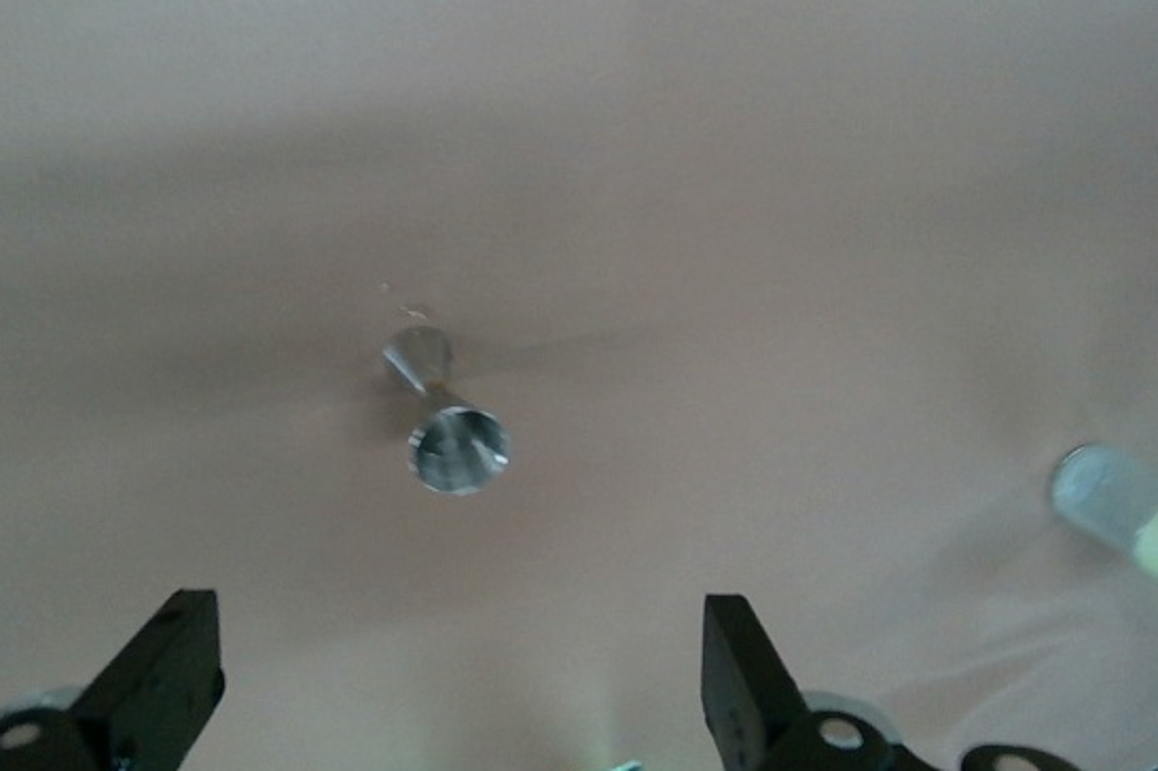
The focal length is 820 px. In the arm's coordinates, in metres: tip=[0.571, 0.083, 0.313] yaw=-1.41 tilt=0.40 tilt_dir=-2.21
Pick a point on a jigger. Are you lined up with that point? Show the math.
Jigger: at (451, 424)
Going straight down, the gripper lands at: (334, 205)
Error right in the picture ≈ 0.042 m
Error up in the picture ≈ -0.092 m
Picture right, in the arm's axes = (cos(yaw), sin(yaw)) = (cos(-1.41), sin(-1.41)) = (0.160, -0.987)
Picture up, in the arm's axes = (-sin(yaw), cos(yaw)) = (0.987, 0.160)
Move = error right × picture right + error up × picture up = 0.042 × (0.160, -0.987) + (-0.092) × (0.987, 0.160) = (-0.084, -0.056) m
Goal = tip + move = (0.571, 0.083) + (-0.084, -0.056) = (0.487, 0.027) m
Distance to move = √((-0.084)² + (-0.056)²) = 0.101 m
Lined up (within 0.02 m)? 0.101 ≥ 0.02, so no
